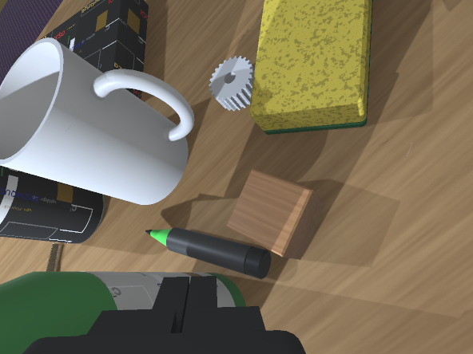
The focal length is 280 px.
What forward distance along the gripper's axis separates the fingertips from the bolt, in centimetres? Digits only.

17.7

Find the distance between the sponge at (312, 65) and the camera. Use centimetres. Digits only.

16.5

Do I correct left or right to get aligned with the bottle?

left

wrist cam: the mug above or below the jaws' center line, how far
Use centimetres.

6.9 up

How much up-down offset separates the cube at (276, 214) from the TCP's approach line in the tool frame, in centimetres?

2.2 up

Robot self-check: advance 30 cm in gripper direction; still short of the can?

no

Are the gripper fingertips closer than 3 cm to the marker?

no

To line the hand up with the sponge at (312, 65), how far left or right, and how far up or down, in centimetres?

6.7 to the right, 10.4 up

